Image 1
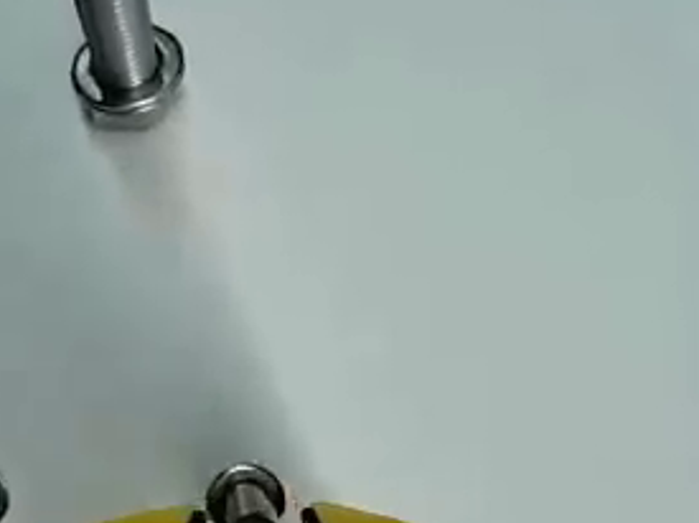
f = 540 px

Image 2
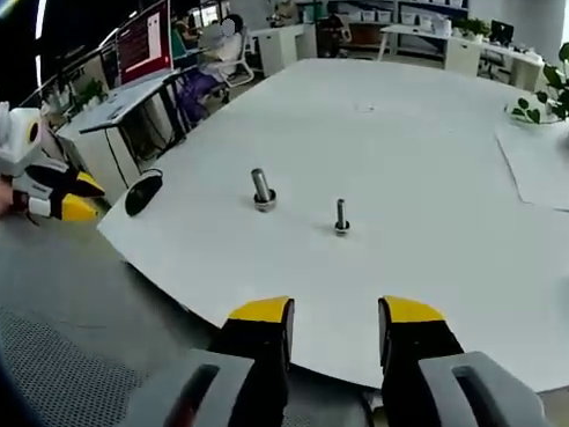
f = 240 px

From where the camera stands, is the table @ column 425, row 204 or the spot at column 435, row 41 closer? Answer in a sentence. Checking the table @ column 425, row 204 against the spot at column 435, row 41, the one with less depth is the table @ column 425, row 204.
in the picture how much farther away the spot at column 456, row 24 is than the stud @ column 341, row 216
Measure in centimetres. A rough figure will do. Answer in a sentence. The extra depth of the spot at column 456, row 24 over the stud @ column 341, row 216 is 153 centimeters.
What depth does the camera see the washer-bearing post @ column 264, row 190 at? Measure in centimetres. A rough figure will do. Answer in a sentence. From the lens, the washer-bearing post @ column 264, row 190 is about 37 centimeters away.
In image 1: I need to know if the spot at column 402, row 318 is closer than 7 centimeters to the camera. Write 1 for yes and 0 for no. 0
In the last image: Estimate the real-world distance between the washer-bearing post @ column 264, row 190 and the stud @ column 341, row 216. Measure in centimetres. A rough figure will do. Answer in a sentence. Going straight from the washer-bearing post @ column 264, row 190 to the stud @ column 341, row 216 covers 13 centimeters.
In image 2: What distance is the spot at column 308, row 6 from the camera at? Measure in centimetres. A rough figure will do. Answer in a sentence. The camera is separated from the spot at column 308, row 6 by 309 centimeters.
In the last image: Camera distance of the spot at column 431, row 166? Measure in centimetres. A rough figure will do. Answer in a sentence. The spot at column 431, row 166 is at a depth of 38 centimeters.
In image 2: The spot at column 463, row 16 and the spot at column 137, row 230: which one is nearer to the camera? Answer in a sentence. Between the spot at column 463, row 16 and the spot at column 137, row 230, the one that comes first in depth is the spot at column 137, row 230.
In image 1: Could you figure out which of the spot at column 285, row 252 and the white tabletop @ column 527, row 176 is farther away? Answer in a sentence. In terms of distance to the camera, between the spot at column 285, row 252 and the white tabletop @ column 527, row 176 the larger belongs to the white tabletop @ column 527, row 176.
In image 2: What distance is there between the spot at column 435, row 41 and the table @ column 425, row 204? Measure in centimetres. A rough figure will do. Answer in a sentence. The 3D distance between the spot at column 435, row 41 and the table @ column 425, row 204 comes to 526 centimeters.
